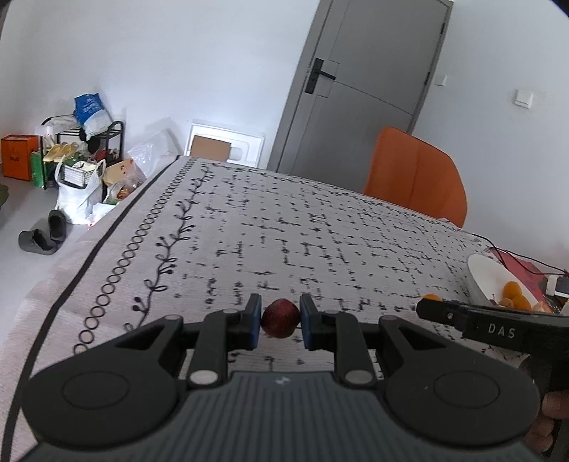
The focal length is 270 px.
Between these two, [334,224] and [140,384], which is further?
[334,224]

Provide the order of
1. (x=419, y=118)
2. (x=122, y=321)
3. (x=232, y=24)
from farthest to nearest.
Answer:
(x=419, y=118)
(x=232, y=24)
(x=122, y=321)

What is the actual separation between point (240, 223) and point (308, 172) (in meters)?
1.506

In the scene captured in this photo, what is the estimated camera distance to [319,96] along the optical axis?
1.448 meters

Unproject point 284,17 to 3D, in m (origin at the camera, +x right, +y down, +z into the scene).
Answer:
(0.015, -1.295, 1.160)

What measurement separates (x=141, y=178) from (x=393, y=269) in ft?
5.025

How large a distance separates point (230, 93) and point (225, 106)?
0.088 m

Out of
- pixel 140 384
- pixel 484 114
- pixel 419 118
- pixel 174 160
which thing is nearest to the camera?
pixel 140 384

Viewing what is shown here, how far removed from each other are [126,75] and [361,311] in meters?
1.833

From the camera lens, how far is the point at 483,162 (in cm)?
98.1

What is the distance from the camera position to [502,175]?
86.0 centimetres

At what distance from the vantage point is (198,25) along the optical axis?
1138 millimetres

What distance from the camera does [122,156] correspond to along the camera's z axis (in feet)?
4.935

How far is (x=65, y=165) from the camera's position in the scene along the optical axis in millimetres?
1099

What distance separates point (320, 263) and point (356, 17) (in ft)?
5.554

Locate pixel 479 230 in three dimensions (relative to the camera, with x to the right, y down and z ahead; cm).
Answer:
(92.4, -3.2, 98.7)

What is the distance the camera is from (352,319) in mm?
94

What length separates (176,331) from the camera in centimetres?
8.2

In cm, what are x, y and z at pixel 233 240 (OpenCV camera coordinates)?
(-4.8, 0.3, 25.8)

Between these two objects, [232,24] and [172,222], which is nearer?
[172,222]

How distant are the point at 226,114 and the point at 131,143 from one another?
0.684m

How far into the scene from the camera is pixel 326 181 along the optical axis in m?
1.765

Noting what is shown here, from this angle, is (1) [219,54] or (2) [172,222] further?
(1) [219,54]
